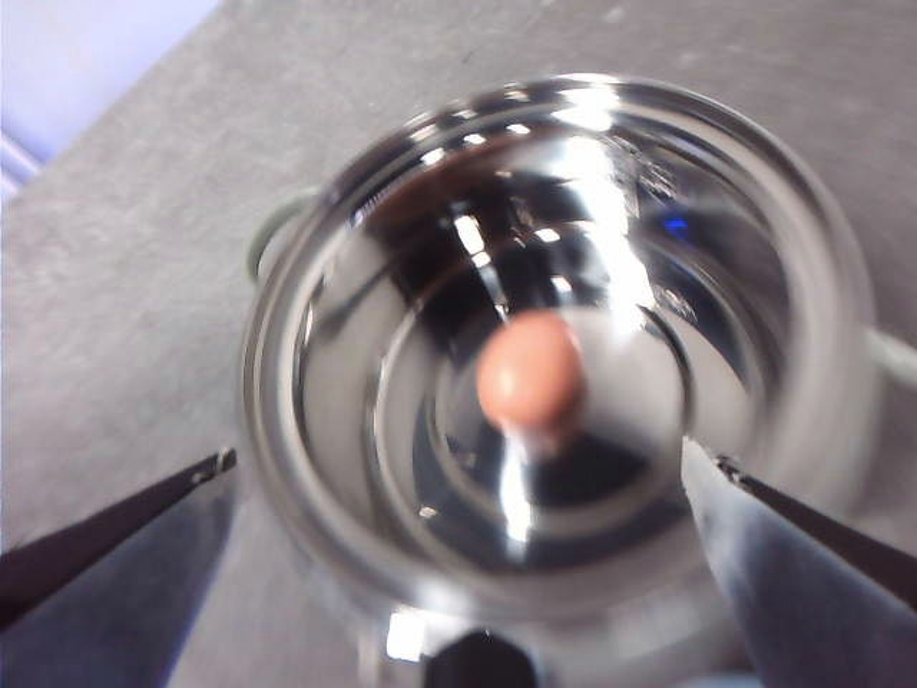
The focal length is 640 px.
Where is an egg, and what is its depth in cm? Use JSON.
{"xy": [530, 376], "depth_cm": 28.5}
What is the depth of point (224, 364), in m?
0.450
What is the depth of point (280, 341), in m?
0.266
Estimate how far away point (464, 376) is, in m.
0.353
